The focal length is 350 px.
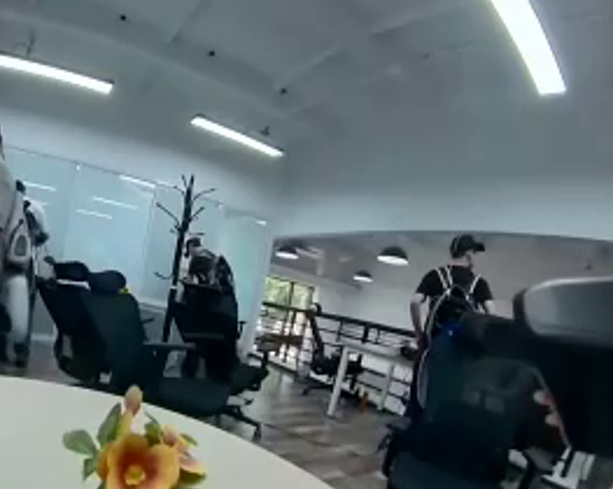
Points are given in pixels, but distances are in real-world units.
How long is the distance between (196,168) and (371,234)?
8.599ft

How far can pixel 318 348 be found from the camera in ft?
14.07

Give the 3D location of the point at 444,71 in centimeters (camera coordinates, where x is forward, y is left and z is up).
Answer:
(397.5, -154.3, 190.2)

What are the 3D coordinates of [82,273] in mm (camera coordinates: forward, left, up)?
(1747, 1256, -114)

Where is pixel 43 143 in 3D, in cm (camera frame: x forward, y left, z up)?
(361.7, 307.0, 145.7)

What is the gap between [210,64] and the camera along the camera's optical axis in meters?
4.15

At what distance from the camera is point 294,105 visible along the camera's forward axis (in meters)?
5.05

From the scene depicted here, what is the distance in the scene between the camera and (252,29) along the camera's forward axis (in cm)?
367.2

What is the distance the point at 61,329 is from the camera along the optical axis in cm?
182.7

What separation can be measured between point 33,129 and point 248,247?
3575 millimetres

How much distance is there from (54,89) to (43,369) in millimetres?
3547

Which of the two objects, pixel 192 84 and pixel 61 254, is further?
pixel 192 84

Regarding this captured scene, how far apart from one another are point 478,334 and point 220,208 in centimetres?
443.6

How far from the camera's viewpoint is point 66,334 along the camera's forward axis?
179.8 centimetres

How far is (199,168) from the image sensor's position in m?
5.15

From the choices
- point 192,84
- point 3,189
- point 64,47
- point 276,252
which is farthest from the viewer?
point 276,252

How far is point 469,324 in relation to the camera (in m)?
1.64

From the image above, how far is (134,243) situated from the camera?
4.39 meters

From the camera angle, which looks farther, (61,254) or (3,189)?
(61,254)

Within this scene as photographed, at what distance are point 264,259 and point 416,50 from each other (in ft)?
12.10

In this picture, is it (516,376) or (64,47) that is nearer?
(516,376)

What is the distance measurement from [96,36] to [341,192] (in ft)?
12.19

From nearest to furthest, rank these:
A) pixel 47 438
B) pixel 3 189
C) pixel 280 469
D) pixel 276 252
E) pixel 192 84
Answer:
pixel 47 438, pixel 280 469, pixel 3 189, pixel 192 84, pixel 276 252
